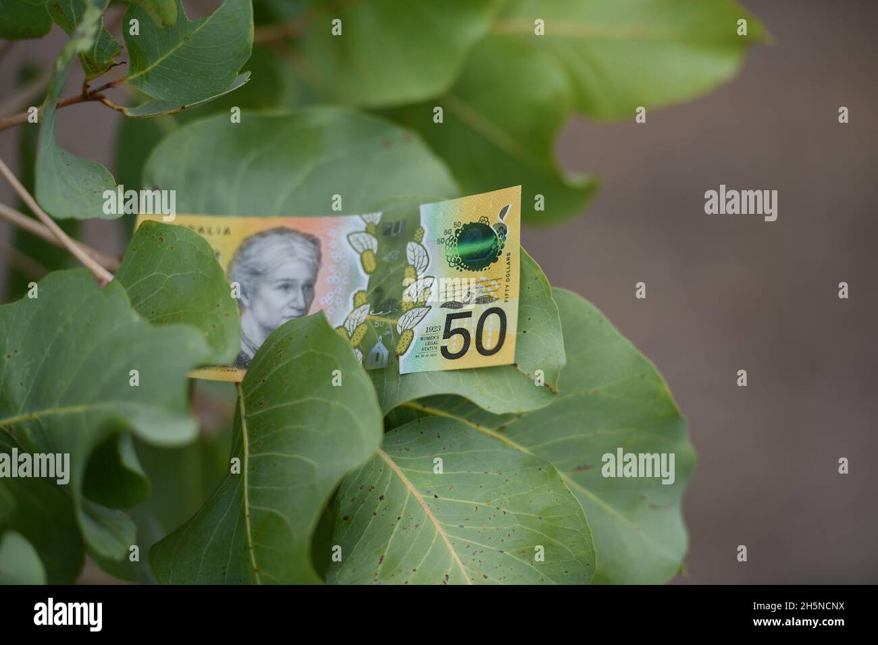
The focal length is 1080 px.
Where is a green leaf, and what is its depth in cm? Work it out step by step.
Location: (293, 162)
Opposite edges: (146, 165), (441, 162)
Size in pixels = sqrt((441 - 146)**2 + (165 - 162)**2) = 295 px
Physical size ~ 13.2 cm
Depth = focal length * physical size / size in pixels = 1080 * 13.2 / 295 = 48.3 cm
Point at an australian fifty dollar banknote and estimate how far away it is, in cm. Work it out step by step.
Location: (379, 281)
Opposite edges: (137, 223), (517, 286)
Size in pixels = sqrt((517 - 137)**2 + (286 - 223)**2) = 385 px
Physical size ~ 14.1 cm
Depth = focal length * physical size / size in pixels = 1080 * 14.1 / 385 = 39.6 cm
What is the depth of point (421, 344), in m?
0.389
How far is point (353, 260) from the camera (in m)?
0.411
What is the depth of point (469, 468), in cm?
39.4
